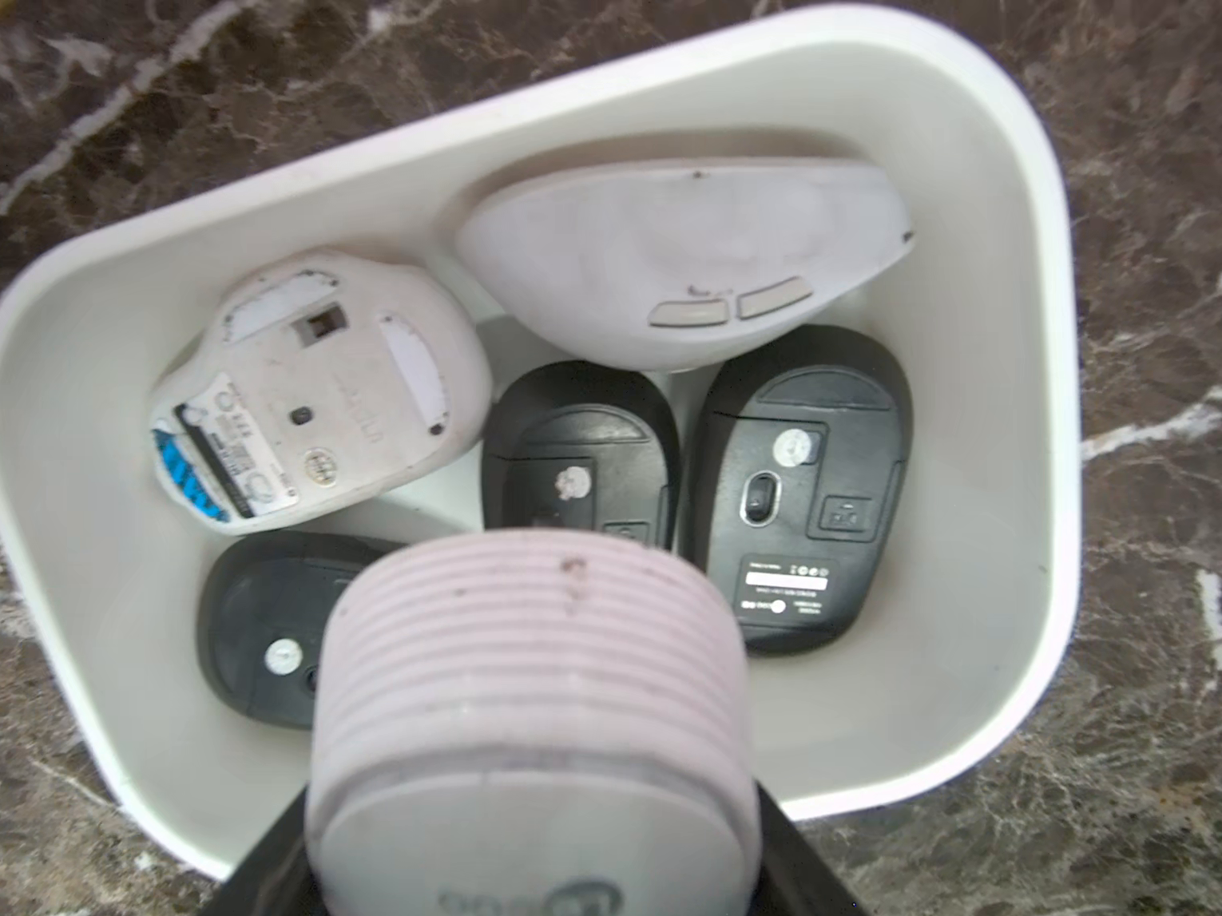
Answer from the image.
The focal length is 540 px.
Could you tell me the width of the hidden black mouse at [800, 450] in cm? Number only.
5.6
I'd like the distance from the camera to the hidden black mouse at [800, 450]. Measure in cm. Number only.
14.7
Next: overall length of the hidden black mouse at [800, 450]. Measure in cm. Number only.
9.1
